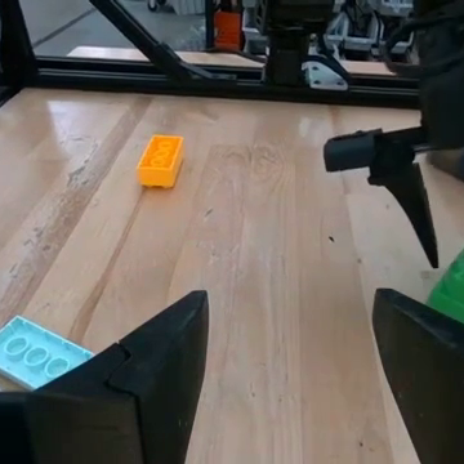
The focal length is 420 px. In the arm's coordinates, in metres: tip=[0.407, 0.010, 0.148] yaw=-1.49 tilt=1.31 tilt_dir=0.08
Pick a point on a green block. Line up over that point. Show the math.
Green block: at (463, 289)
Where the gripper would land: below the image
Error right in the image ≈ 0.130 m
Error up in the image ≈ 0.123 m
Image right, in the arm's axes = (cos(yaw), sin(yaw)) = (cos(-1.49), sin(-1.49)) = (0.081, -0.997)
Image up, in the arm's axes = (-sin(yaw), cos(yaw)) = (0.997, 0.081)
Move = error right * image right + error up * image up = 0.130 * (0.081, -0.997) + 0.123 * (0.997, 0.081) = (0.133, -0.120) m
Goal = tip + move = (0.407, 0.010) + (0.133, -0.120) = (0.540, -0.110) m
Distance to move = sqrt(0.133^2 + (-0.120)^2) = 0.179 m
Lined up before moving (within 0.02 m)? 0.179 >= 0.02, so no
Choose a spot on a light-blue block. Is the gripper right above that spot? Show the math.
Light-blue block: at (25, 352)
Where the gripper would land: below the image
Error right in the image ≈ -0.140 m
Error up in the image ≈ 0.080 m
Image right, in the arm's axes = (cos(yaw), sin(yaw)) = (cos(-1.49), sin(-1.49)) = (0.081, -0.997)
Image up, in the arm's axes = (-sin(yaw), cos(yaw)) = (0.997, 0.081)
Move = error right * image right + error up * image up = -0.140 * (0.081, -0.997) + 0.080 * (0.997, 0.081) = (0.068, 0.146) m
Goal = tip + move = (0.407, 0.010) + (0.068, 0.146) = (0.475, 0.156) m
Distance to move = sqrt(0.068^2 + 0.146^2) = 0.161 m
Lined up (within 0.02 m)? 0.161 >= 0.02, so no
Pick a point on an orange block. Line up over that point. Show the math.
Orange block: at (160, 161)
Where the gripper would land: below the image
Error right in the image ≈ -0.094 m
Error up in the image ≈ 0.281 m
Image right, in the arm's axes = (cos(yaw), sin(yaw)) = (cos(-1.49), sin(-1.49)) = (0.081, -0.997)
Image up, in the arm's axes = (-sin(yaw), cos(yaw)) = (0.997, 0.081)
Move = error right * image right + error up * image up = -0.094 * (0.081, -0.997) + 0.281 * (0.997, 0.081) = (0.273, 0.116) m
Goal = tip + move = (0.407, 0.010) + (0.273, 0.116) = (0.680, 0.126) m
Distance to move = sqrt(0.273^2 + 0.116^2) = 0.297 m
Lined up before moving (within 0.02 m)? 0.297 >= 0.02, so no
